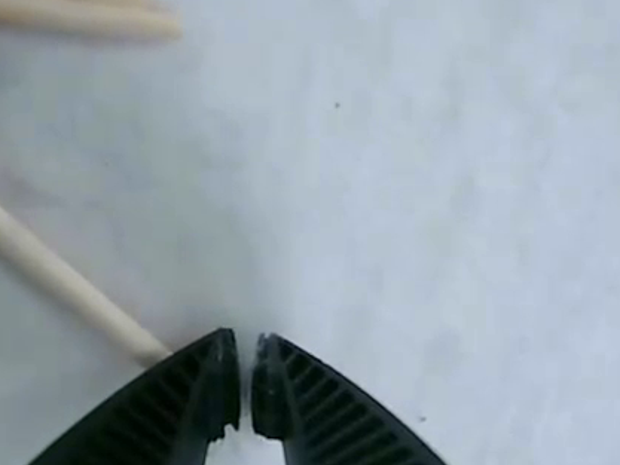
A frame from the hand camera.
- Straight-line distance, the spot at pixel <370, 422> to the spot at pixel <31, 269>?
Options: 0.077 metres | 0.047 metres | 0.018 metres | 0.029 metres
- 0.077 metres
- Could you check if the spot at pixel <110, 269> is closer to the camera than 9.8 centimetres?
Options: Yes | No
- No
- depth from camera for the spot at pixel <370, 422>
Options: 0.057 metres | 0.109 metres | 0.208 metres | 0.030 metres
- 0.109 metres
